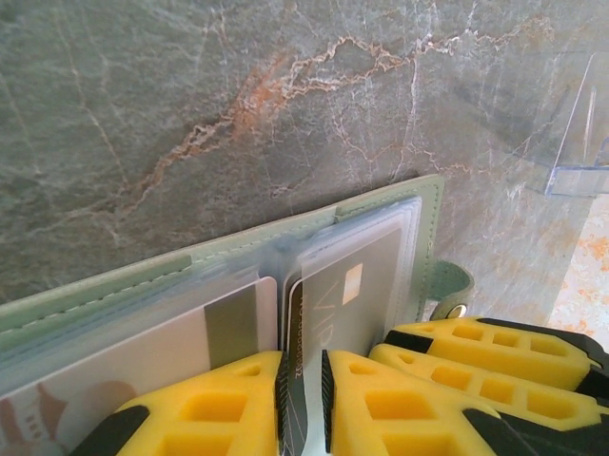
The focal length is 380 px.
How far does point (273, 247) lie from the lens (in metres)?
0.094

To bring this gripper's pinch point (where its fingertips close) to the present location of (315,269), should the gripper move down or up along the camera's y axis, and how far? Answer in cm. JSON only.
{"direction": "up", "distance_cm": 2.5}

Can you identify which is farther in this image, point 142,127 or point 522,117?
point 522,117

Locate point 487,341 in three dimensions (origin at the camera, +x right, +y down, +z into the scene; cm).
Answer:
(6.5, 3.9, 12.8)

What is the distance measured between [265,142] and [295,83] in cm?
1.5

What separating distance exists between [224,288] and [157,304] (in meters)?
0.014

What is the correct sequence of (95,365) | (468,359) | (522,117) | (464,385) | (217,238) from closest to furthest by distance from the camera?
1. (95,365)
2. (217,238)
3. (464,385)
4. (468,359)
5. (522,117)

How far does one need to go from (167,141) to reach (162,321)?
0.109 ft

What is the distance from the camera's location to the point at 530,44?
17.5cm

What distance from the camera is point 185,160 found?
72 millimetres

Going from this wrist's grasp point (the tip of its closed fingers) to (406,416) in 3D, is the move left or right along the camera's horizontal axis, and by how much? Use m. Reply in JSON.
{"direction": "right", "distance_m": 0.019}

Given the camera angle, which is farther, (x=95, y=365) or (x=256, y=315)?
(x=256, y=315)

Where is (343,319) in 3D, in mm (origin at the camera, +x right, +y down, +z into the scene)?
(13, 27, 112)

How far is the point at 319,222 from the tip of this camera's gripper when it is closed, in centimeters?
3.8

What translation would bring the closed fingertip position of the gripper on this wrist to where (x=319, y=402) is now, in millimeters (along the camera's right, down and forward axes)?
(5, 17, 18)

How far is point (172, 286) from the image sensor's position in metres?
0.077

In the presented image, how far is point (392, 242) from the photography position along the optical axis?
0.125 metres

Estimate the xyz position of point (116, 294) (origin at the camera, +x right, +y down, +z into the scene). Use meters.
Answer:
(-0.034, 0.012, 0.069)

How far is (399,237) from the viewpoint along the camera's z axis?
128 millimetres

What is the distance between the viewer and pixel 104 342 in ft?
0.207

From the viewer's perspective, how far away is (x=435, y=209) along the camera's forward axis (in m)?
0.153

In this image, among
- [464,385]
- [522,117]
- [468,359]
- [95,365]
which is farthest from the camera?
[522,117]

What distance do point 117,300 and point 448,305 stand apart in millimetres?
121

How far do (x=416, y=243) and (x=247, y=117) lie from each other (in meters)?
0.090

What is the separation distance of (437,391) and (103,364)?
5.9 centimetres

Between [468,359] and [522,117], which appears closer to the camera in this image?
[468,359]

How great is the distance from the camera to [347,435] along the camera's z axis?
0.061 metres
